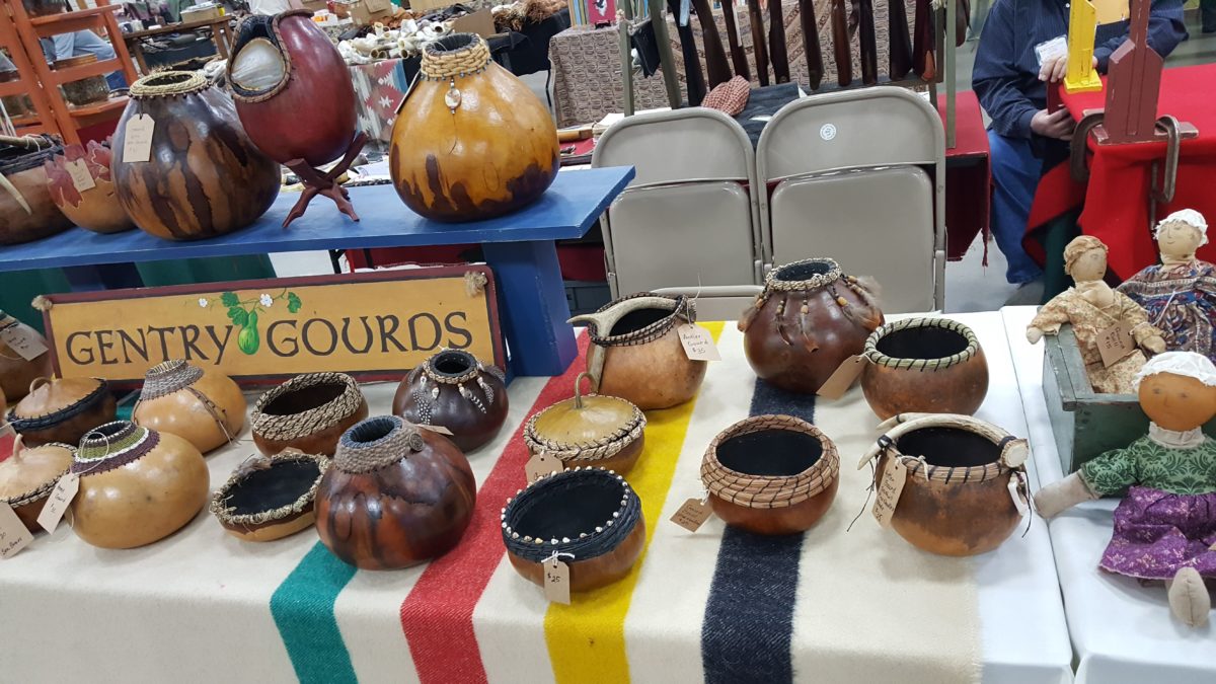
Q: What is the longest measurement of the wooden sign? Tell me briefly.
A: 0.74 m or so.
Q: Estimate the chair backrest near column 858, row 190's real width, not how big it looks in the image. Tell me briefly.
A: 0.48 m
Q: How about the brown gourd vase near column 469, row 138, does it exceed 0.1 m across?
A: Yep.
